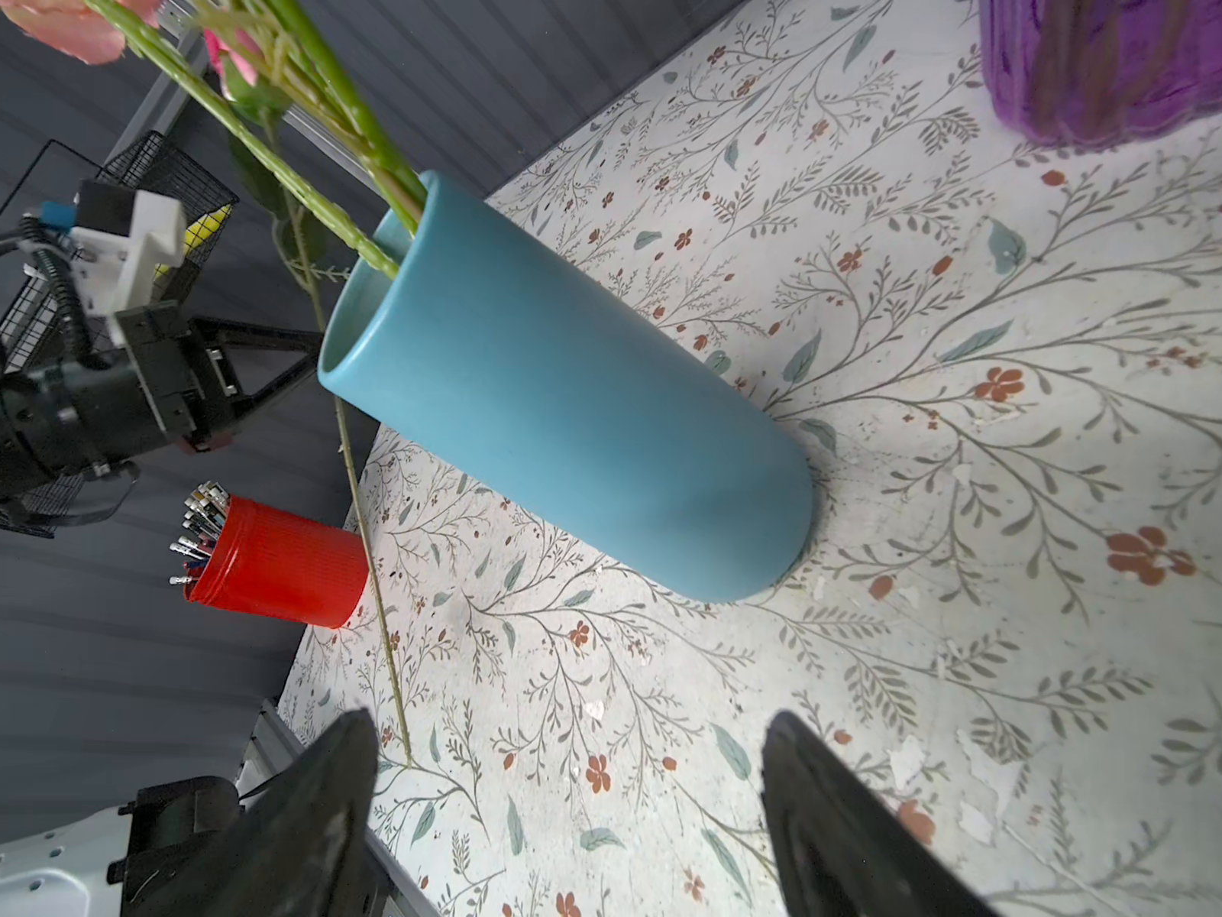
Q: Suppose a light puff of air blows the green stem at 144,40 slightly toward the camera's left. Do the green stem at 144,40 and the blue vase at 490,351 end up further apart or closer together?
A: further apart
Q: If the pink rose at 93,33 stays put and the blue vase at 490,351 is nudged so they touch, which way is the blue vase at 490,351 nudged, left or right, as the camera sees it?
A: left
